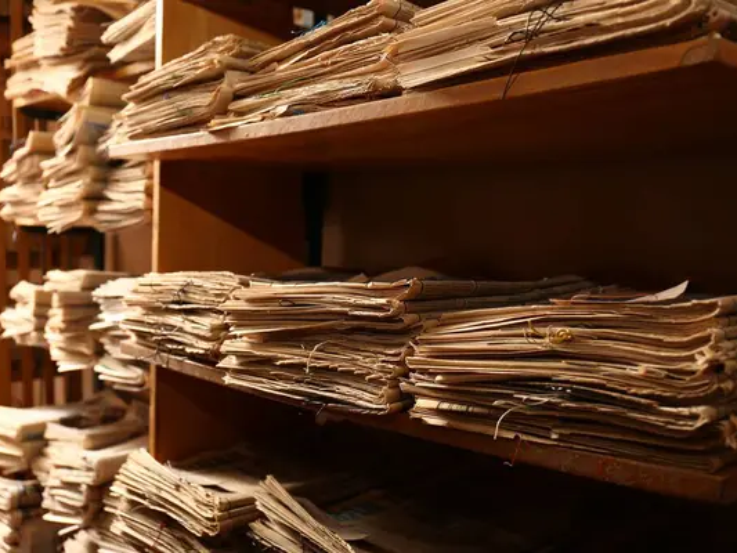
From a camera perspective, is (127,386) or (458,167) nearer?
(458,167)

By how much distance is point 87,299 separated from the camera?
2191 mm

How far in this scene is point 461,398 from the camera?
1031 mm

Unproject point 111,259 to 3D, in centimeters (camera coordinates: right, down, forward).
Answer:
(-95, -6, 292)

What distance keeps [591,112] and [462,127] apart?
22 cm

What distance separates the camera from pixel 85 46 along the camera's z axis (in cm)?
224

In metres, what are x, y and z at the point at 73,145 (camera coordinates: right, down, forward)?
(-0.82, -0.36, 2.19)

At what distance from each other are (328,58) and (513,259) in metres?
0.59

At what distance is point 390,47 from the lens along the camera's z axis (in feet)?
3.67

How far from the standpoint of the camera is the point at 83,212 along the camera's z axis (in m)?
2.16

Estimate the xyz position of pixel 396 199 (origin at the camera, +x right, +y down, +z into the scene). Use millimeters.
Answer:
(66, -183, 1864)

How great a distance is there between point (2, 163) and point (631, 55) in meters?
2.37

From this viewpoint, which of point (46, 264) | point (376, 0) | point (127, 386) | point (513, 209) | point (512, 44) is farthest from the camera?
point (46, 264)

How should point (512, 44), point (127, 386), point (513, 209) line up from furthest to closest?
point (127, 386)
point (513, 209)
point (512, 44)

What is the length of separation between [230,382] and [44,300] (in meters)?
1.19

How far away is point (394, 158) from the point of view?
5.27 ft

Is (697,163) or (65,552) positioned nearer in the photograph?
(697,163)

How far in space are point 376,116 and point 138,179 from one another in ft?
3.64

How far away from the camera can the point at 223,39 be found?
59.3 inches

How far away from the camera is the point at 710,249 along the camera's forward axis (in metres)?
1.33

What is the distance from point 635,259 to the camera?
1434mm

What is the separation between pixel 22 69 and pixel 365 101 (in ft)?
5.74

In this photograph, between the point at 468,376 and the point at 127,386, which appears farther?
the point at 127,386
